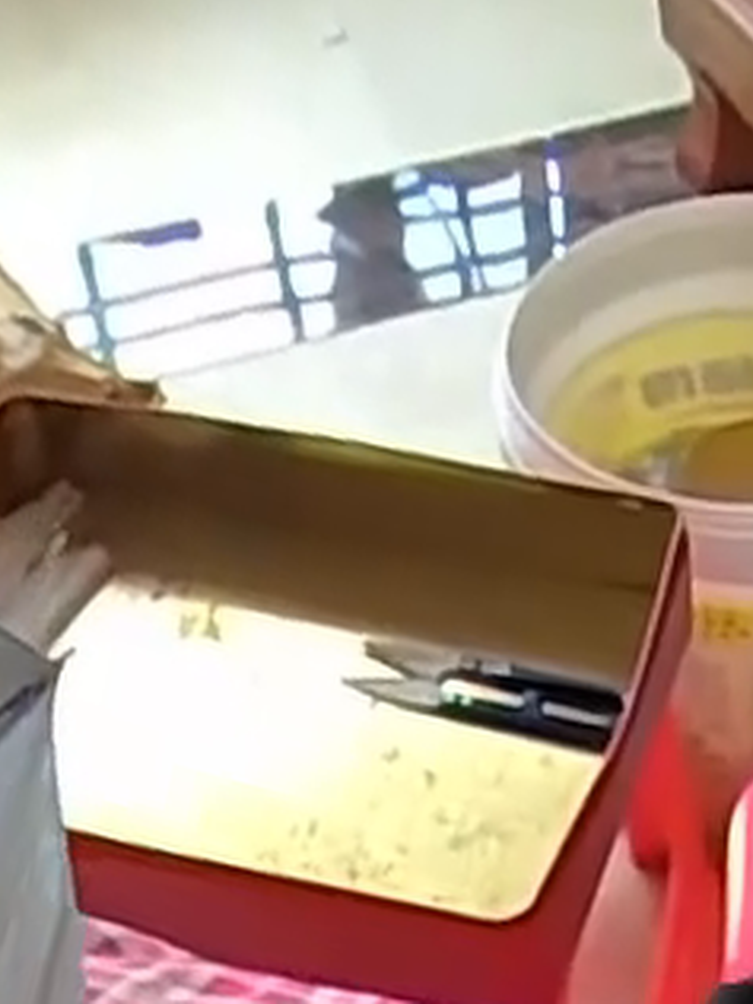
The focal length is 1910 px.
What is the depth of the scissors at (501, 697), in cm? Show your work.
Edge pixels: (345, 677), (611, 739)
Physical size across the view ≈ 10.5 cm
Size in pixels = √((611 - 345)² + (739 - 677)²) = 273 px
Distance from the camera = focal length × physical size / size in pixels = 1910 × 10.5 / 273 = 73.5 cm
